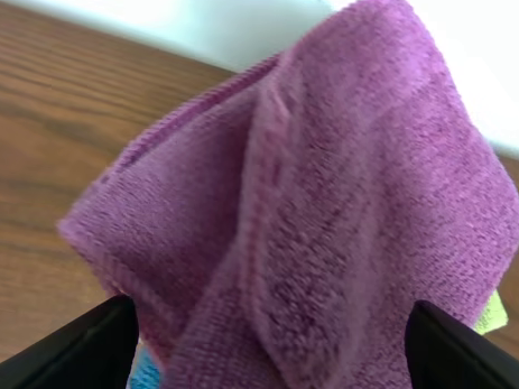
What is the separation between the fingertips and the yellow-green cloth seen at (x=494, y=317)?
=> about 14.5 centimetres
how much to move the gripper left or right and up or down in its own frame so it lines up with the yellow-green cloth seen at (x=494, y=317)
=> right: 11.3 centimetres / down: 6.6 centimetres
